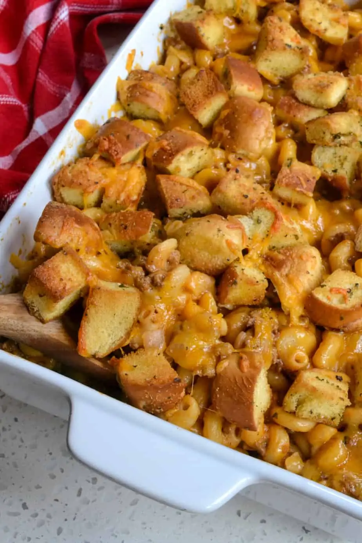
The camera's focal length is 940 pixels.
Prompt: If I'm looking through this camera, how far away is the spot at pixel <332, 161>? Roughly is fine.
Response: Around 56 cm.

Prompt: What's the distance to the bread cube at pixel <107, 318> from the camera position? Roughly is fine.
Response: Estimated at 49 cm.

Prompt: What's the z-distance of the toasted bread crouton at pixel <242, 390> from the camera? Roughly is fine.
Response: 47 cm from the camera.

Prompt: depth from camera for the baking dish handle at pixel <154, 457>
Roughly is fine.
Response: The depth is 45 cm.

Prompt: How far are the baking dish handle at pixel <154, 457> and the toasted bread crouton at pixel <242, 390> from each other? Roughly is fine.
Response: It comes to 6 cm.

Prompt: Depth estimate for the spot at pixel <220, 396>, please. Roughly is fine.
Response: Around 48 cm.

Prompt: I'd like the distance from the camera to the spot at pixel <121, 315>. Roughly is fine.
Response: It's 49 cm away.

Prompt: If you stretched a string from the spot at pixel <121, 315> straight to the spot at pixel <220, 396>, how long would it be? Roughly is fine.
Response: My estimate is 7 cm.

